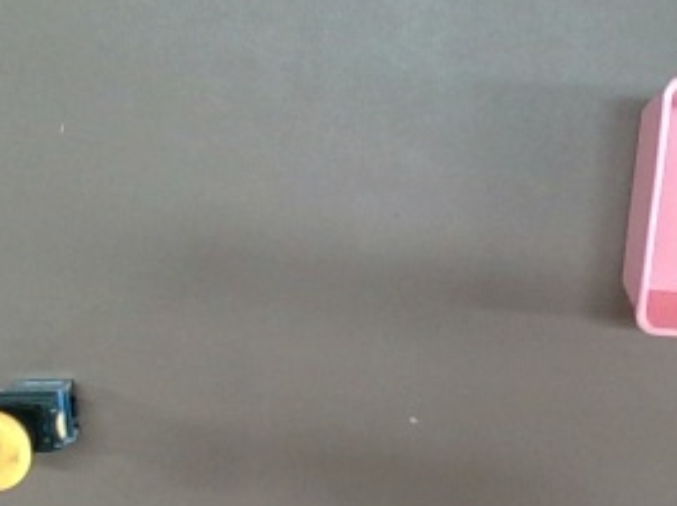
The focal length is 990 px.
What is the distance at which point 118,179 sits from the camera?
50.2cm

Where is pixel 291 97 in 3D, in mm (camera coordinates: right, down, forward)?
(-22, -74, 491)

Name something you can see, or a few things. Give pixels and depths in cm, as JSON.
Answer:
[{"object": "yellow button", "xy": [3, 443], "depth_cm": 44.1}]

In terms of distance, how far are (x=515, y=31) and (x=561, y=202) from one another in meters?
0.08

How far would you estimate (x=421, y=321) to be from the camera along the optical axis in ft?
1.64

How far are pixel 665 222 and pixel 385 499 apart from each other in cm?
20.1

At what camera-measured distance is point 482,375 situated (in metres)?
0.50

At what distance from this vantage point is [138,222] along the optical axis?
1.653ft

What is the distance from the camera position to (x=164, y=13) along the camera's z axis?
0.49m

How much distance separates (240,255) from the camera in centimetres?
50.2

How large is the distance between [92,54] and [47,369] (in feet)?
0.53

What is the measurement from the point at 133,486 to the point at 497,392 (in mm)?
201

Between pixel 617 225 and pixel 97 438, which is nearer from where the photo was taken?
pixel 617 225

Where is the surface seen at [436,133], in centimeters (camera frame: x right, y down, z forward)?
(4.8, -5.7, 48.8)

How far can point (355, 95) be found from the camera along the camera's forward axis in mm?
489

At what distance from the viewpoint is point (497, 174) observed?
488 millimetres
